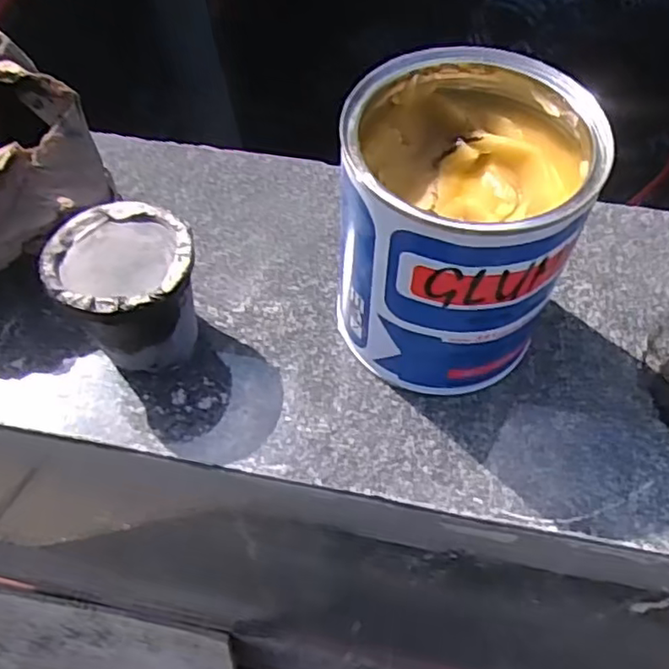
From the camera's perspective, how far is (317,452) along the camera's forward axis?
311 millimetres

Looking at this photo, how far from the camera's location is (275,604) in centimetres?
135.6

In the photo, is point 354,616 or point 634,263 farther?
point 354,616

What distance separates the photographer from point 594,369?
333mm

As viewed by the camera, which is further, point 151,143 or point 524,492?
point 151,143

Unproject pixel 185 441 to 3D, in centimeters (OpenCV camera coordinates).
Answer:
(-7.2, 5.1, 31.6)

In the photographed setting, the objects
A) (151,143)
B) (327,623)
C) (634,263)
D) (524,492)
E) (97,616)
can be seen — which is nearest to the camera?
(524,492)

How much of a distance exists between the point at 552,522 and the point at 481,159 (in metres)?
0.166

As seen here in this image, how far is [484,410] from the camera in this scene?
32.3 centimetres

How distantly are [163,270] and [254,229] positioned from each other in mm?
108

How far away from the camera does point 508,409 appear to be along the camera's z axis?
1.060ft

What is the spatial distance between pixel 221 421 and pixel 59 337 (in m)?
0.109

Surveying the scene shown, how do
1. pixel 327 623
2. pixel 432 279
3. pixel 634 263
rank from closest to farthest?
1. pixel 432 279
2. pixel 634 263
3. pixel 327 623

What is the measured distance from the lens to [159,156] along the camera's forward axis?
1.392ft

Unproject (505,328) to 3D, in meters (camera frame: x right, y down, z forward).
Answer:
(0.074, -0.003, 0.284)

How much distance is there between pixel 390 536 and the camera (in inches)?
14.10

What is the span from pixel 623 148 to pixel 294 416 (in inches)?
63.02

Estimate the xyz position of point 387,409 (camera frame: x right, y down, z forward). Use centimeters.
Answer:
(2.6, 3.7, 32.4)

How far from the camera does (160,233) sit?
0.991 ft

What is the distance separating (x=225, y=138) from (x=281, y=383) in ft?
3.567

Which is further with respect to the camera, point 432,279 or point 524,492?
point 524,492

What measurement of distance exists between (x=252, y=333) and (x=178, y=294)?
6.2 cm

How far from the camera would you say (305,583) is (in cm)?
136.3
